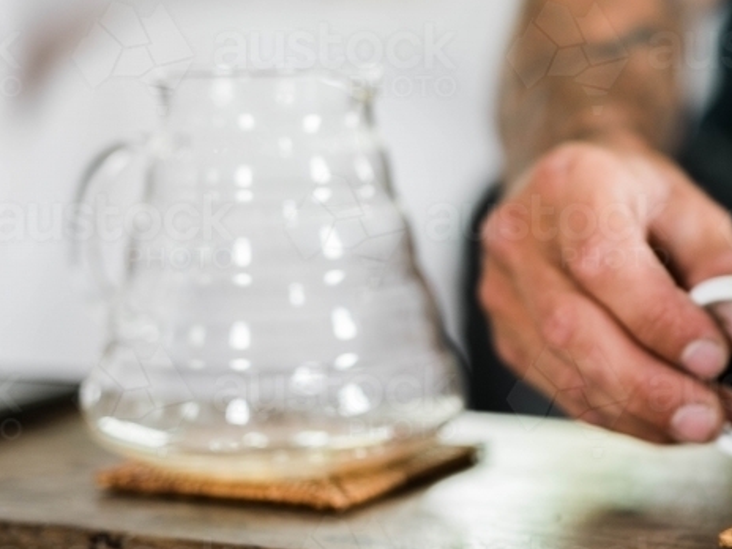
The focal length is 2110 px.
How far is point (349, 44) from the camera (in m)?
0.937
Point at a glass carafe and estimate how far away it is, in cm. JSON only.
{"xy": [262, 287], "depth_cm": 65.2}
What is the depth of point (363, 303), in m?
0.663
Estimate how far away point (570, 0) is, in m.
0.895
